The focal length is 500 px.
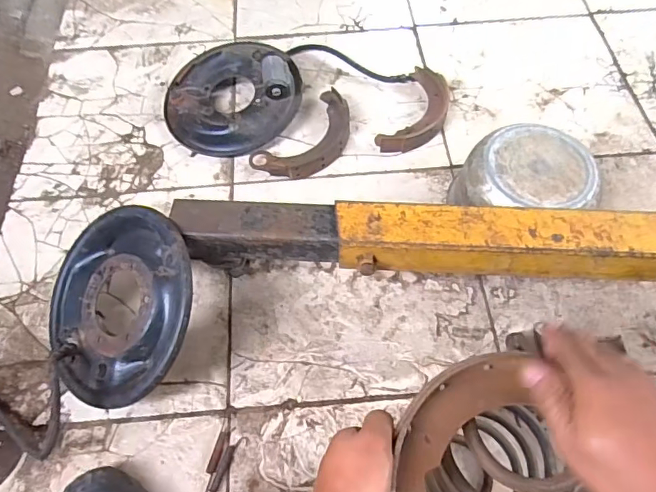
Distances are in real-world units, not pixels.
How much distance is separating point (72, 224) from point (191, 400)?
1.288 ft

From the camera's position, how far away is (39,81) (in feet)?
3.390

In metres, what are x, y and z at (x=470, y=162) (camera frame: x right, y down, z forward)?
(0.224, -0.131, 0.789)

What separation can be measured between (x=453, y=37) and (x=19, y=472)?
1.103 metres

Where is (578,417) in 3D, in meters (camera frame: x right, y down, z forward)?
(0.157, 0.108, 0.315)

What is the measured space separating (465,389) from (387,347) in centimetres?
35.8

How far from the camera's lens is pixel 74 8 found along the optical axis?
114.2 cm

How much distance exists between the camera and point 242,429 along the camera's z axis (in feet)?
2.301

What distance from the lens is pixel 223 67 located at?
989 millimetres

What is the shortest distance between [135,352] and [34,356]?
8.24 inches

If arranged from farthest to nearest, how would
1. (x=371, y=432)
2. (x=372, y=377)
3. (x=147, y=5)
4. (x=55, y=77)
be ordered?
(x=147, y=5) > (x=55, y=77) > (x=372, y=377) > (x=371, y=432)

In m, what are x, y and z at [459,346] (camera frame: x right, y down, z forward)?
(0.198, 0.151, 0.757)

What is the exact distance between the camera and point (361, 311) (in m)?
0.784

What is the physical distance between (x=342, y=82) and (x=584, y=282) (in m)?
0.591

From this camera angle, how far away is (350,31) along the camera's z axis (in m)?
1.097

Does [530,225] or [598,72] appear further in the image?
[598,72]

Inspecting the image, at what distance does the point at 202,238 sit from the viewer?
0.680 m

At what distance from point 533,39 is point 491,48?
0.100 m

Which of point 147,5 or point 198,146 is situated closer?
point 198,146

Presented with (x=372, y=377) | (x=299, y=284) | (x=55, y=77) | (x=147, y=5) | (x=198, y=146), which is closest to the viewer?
(x=372, y=377)

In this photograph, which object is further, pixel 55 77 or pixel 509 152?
pixel 55 77

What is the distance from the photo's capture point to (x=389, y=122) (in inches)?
38.38

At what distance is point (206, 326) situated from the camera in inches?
30.63
